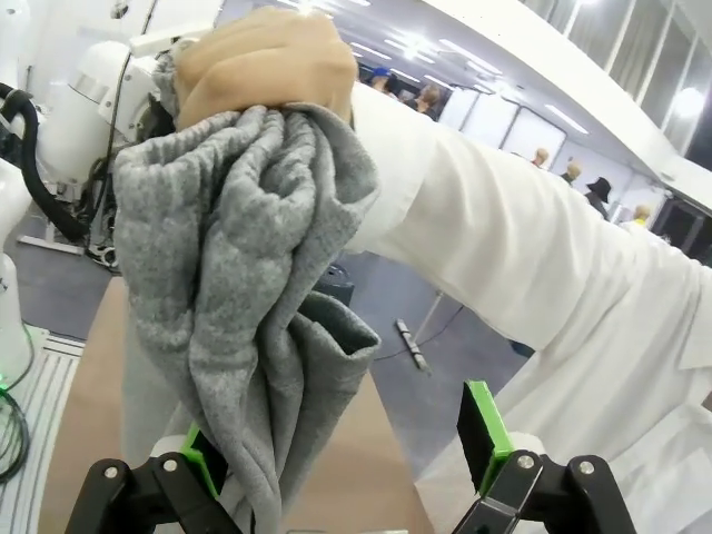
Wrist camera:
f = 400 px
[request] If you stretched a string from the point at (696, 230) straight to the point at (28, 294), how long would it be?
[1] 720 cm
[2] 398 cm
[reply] [1] 720 cm
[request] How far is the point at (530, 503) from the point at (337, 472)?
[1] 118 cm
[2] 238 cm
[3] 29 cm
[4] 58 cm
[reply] [4] 58 cm
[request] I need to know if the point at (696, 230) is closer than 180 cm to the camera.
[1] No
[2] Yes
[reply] [1] No
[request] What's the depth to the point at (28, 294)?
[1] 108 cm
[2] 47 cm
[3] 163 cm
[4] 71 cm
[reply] [3] 163 cm
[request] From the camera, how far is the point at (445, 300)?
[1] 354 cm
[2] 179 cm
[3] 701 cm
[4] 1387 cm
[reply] [1] 354 cm
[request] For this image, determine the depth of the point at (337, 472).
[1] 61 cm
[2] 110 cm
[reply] [1] 61 cm
